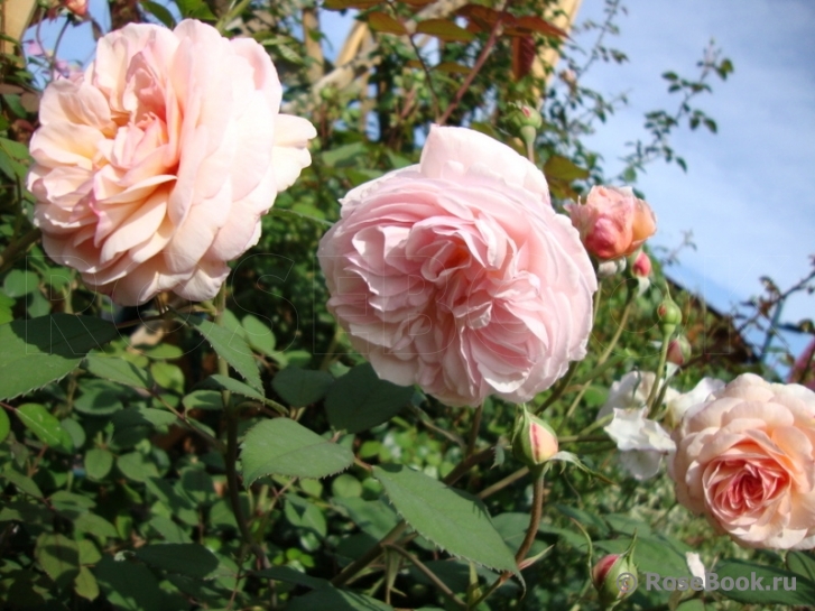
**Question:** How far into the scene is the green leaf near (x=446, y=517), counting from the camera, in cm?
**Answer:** about 31.2 cm

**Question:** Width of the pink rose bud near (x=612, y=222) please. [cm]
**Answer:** about 3.3 cm

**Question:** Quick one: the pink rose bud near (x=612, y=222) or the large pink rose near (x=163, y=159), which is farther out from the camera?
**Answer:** the pink rose bud

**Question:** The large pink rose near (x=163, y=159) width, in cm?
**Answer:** about 8.6 cm

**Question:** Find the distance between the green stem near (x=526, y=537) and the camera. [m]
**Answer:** about 0.346 m

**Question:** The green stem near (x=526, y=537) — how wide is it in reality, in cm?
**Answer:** about 0.4 cm

